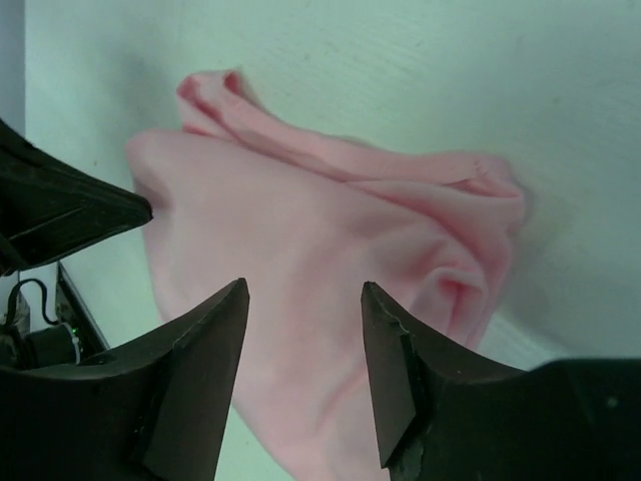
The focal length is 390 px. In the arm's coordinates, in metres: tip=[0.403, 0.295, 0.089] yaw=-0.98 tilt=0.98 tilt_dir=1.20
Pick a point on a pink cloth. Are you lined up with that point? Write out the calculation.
Pink cloth: pixel (307, 214)
Spot straight below the gripper: (377, 270)
Gap right in the image ~ -0.042 m
Gap up in the image ~ 0.024 m
Image right, in the arm's axes = (cos(yaw), sin(yaw)) = (cos(-0.98), sin(-0.98)) = (0.557, -0.830)
Image up, in the arm's axes = (-sin(yaw), cos(yaw)) = (0.830, 0.557)
Move = gap right * image right + gap up * image up = -0.042 * (0.557, -0.830) + 0.024 * (0.830, 0.557) = (-0.003, 0.048) m
Goal = tip + move = (0.403, 0.295) + (-0.003, 0.048) = (0.400, 0.343) m
Length of the move = sqrt((-0.003)**2 + 0.048**2) = 0.048 m
Lined up (within 0.02 m)? 0.048 >= 0.02, so no
